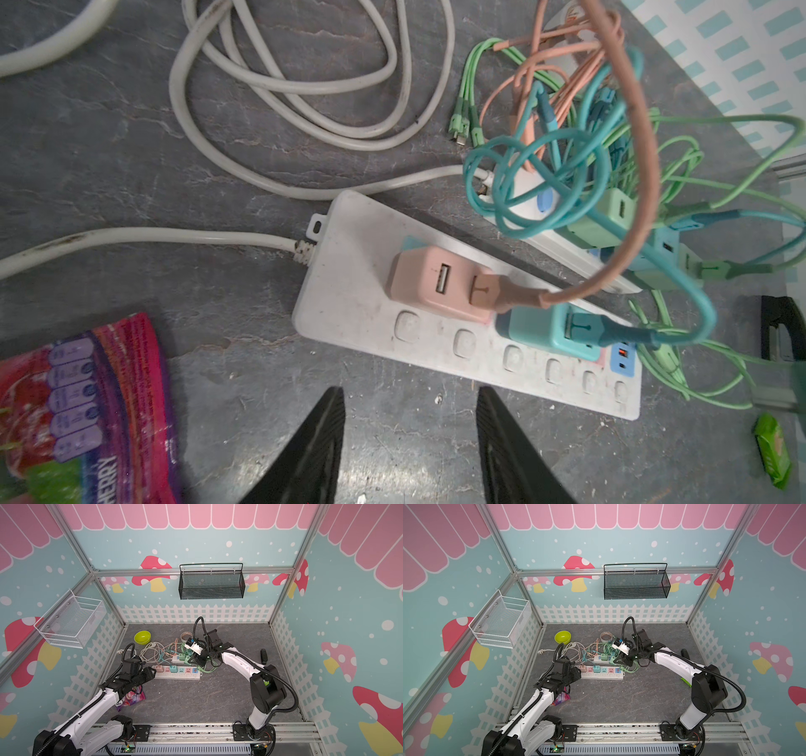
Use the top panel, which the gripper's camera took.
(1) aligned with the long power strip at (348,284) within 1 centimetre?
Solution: no
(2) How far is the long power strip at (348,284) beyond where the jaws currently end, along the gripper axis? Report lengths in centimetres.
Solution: 6.4 centimetres ahead.
